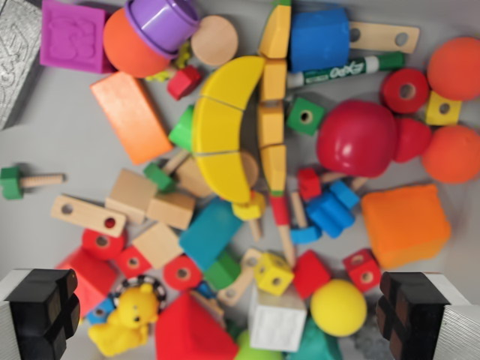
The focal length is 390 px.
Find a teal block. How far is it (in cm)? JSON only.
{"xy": [215, 225], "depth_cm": 41.5}
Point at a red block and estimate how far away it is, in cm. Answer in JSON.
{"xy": [312, 274], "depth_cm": 43.0}
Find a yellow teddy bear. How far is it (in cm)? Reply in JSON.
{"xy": [124, 333], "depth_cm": 44.0}
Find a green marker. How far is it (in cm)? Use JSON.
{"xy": [394, 60], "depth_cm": 37.7}
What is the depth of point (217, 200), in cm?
42.6
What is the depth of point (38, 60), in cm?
37.9
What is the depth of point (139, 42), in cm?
32.3
